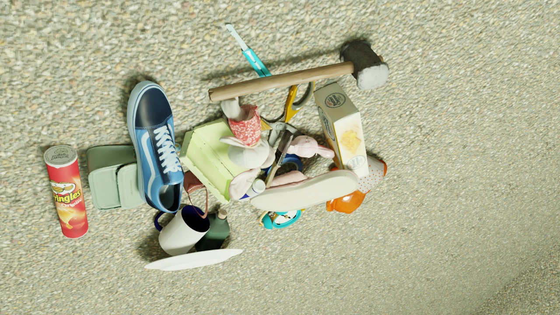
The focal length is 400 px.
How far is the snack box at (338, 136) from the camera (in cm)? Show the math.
Opposite edges: (332, 83), (359, 177)
Real size across the view ≈ 21.1 cm
Size in the image = √((359 - 332)² + (177 - 83)²) = 98 px
Depth = focal length · real size / size in the image = 400 · 21.1 / 98 = 86.1 cm
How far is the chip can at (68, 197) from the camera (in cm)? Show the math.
Opposite edges: (57, 144), (80, 236)
Real size across the view ≈ 18.1 cm
Size in the image = √((80 - 57)² + (236 - 144)²) = 95 px
Depth = focal length · real size / size in the image = 400 · 18.1 / 95 = 76.2 cm
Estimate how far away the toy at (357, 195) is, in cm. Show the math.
Opposite edges: (382, 160), (336, 211)
Real size across the view ≈ 17.6 cm
Size in the image = √((382 - 336)² + (211 - 160)²) = 69 px
Depth = focal length · real size / size in the image = 400 · 17.6 / 69 = 102.0 cm
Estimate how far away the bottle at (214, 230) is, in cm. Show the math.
Opposite edges: (221, 208), (203, 251)
Real size across the view ≈ 11.4 cm
Size in the image = √((221 - 203)² + (251 - 208)²) = 47 px
Depth = focal length · real size / size in the image = 400 · 11.4 / 47 = 97.0 cm
